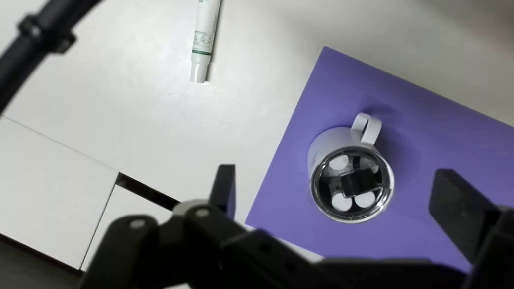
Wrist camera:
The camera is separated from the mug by 0.378 m.
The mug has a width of 0.080 m.
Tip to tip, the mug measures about 0.115 m.
